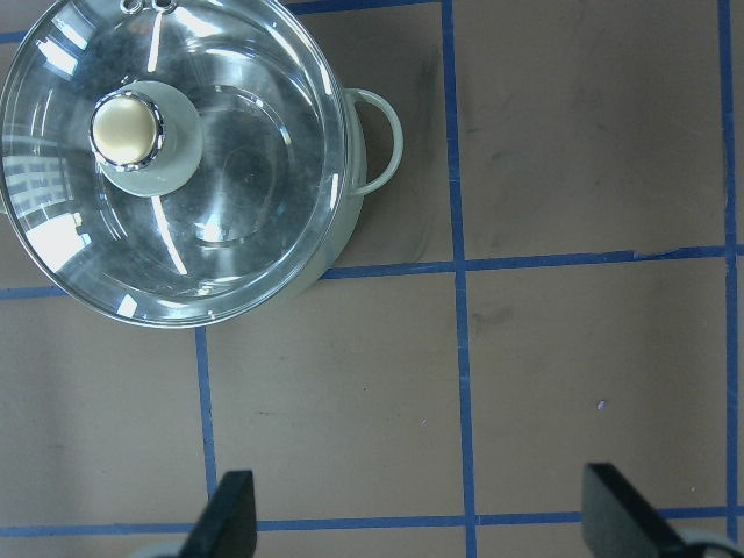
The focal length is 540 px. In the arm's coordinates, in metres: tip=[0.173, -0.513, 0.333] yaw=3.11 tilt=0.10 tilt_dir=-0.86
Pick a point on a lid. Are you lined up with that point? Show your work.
Lid: pixel (233, 198)
Going straight down, the gripper lands at: (414, 335)
Gap right in the image ~ -0.144 m
Gap up in the image ~ 0.121 m
Image right, in the arm's axes = (cos(yaw), sin(yaw)) = (cos(3.11), sin(3.11)) = (-1.000, 0.032)
Image up, in the arm's axes = (-sin(yaw), cos(yaw)) = (-0.032, -1.000)
Move = gap right * image right + gap up * image up = -0.144 * (-1.000, 0.032) + 0.121 * (-0.032, -1.000) = (0.140, -0.126) m
New position = tip + move = (0.173, -0.513) + (0.140, -0.126) = (0.313, -0.639) m
Distance to move = sqrt(0.140**2 + (-0.126)**2) = 0.188 m
Lined up (within 0.02 m)? 0.188 >= 0.02, so no
